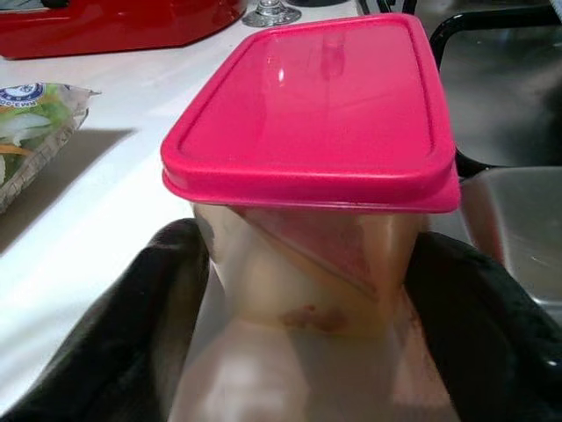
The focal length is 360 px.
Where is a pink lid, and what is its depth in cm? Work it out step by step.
Position in the image: (325, 114)
Opposite edges: (184, 112), (447, 112)
Span in the image = 447 − 184 = 263 px
True span ≈ 6.3 cm
Distance from the camera = focal length × true span ÷ span in the image = 360 × 6.3 ÷ 263 = 8.6 cm
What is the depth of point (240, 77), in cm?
11.0
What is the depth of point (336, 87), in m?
0.098
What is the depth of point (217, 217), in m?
0.086
